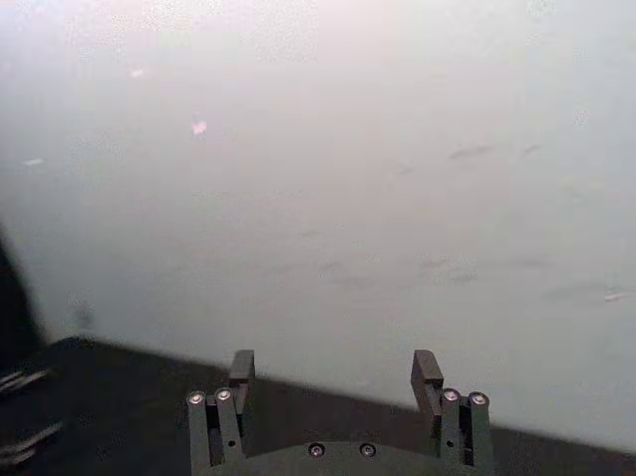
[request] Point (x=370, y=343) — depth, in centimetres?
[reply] About 46.3 centimeters.
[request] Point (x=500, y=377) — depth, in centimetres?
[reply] About 39.6 centimeters.
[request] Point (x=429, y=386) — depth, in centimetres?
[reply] About 14.5 centimeters.
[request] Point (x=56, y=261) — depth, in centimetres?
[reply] About 78.0 centimeters.
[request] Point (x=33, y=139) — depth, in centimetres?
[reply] About 66.1 centimeters.
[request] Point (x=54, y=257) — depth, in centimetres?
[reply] About 77.8 centimeters.
